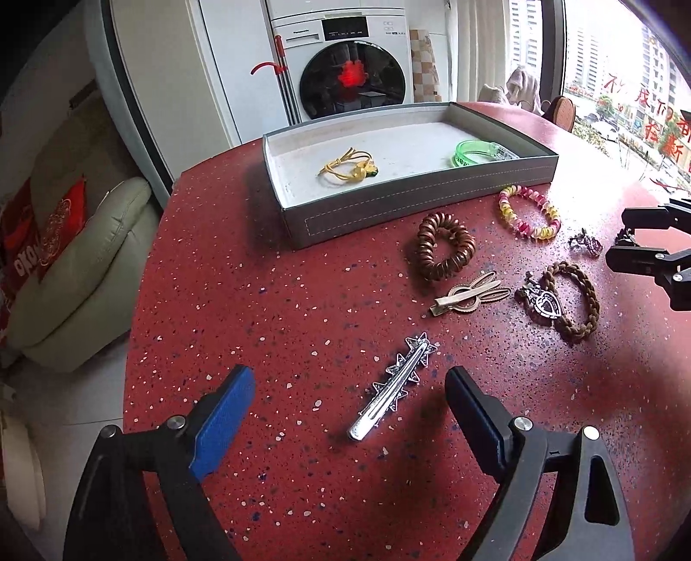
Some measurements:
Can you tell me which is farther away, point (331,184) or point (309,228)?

The farther one is point (331,184).

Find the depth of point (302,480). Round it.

Maybe 10 cm.

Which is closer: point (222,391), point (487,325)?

Should be point (222,391).

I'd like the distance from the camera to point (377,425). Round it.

Depth: 11 cm.

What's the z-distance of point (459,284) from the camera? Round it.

Point (459,284) sits about 15 cm away.

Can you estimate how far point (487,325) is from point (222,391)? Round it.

Straight line: 14 cm.

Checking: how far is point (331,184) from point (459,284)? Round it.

Roughly 16 cm.

